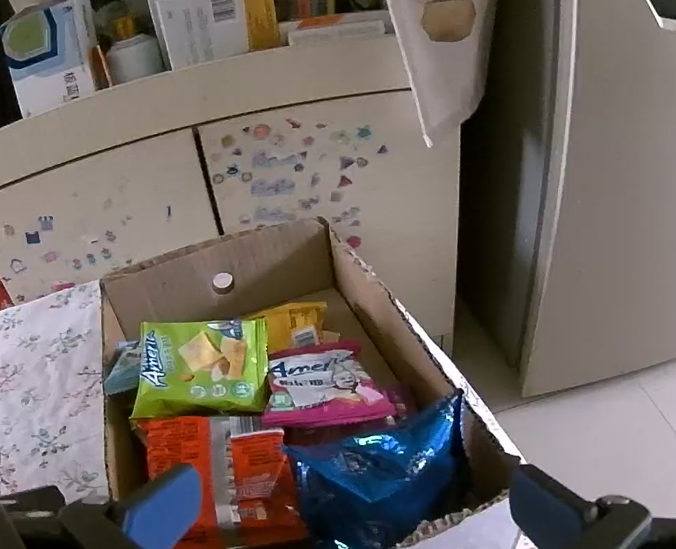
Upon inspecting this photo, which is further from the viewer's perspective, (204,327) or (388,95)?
(388,95)

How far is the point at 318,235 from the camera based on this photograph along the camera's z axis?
41.6cm

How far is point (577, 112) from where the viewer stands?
0.414m

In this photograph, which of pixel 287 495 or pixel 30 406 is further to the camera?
pixel 30 406

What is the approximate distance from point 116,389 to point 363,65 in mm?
349

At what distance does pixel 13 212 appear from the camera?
447 millimetres

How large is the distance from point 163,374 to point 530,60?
0.456 meters

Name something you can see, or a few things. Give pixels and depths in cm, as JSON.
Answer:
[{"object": "blue bag", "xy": [383, 478], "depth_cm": 20.2}, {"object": "box", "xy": [412, 330], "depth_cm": 30.9}, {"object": "pink pack", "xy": [328, 385], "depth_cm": 28.5}]

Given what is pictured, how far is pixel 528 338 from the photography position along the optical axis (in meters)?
0.603

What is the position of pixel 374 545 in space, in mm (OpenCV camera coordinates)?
(15, 117, 201)

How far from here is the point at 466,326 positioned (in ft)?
2.508

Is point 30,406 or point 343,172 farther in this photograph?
point 343,172

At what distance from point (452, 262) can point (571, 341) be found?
0.178 m

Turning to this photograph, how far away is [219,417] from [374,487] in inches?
4.07

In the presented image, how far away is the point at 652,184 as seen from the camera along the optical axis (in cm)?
46.7

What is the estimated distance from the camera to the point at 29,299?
505 mm

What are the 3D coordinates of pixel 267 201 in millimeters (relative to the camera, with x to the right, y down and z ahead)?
(-71, -74, 512)

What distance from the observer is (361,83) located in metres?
0.464
